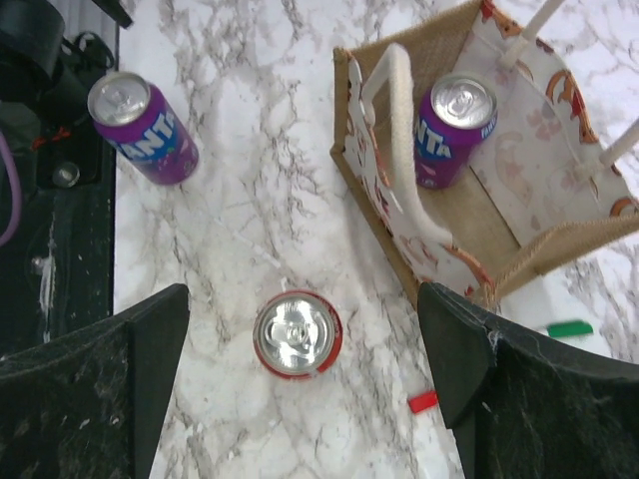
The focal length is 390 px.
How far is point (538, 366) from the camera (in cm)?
7.0
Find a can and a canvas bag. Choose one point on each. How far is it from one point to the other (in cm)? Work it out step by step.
Can: pixel (134, 117), depth ≈ 32.8 cm
Canvas bag: pixel (540, 199), depth ≈ 33.9 cm
Gap in the image plane ≈ 35.4 cm
Depth gap = 33.9 − 32.8 = 1.1 cm
Distance = √(gap in the image plane² + depth gap²) = √(35.4² + 1.1²) = 35.4 cm
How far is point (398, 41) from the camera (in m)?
0.30
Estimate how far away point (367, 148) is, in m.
0.30
